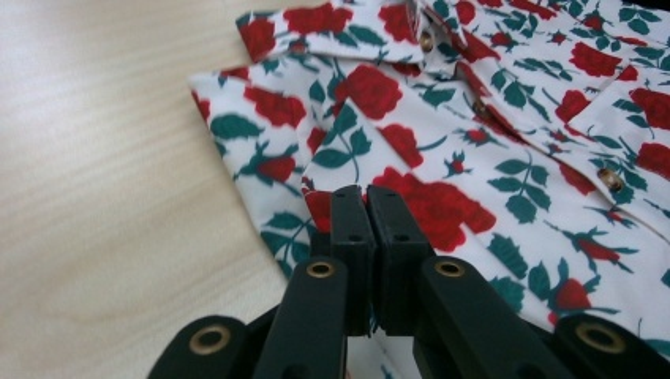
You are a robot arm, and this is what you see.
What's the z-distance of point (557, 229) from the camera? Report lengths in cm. Roughly 14.6 centimeters.
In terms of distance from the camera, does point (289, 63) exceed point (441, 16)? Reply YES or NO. NO.
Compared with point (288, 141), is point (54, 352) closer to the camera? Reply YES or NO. YES.
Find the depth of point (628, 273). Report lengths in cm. Roughly 13.8 centimeters.
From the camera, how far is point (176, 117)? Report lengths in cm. Roughly 16.3 centimeters.
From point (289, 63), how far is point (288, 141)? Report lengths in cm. Roughly 4.6 centimeters.
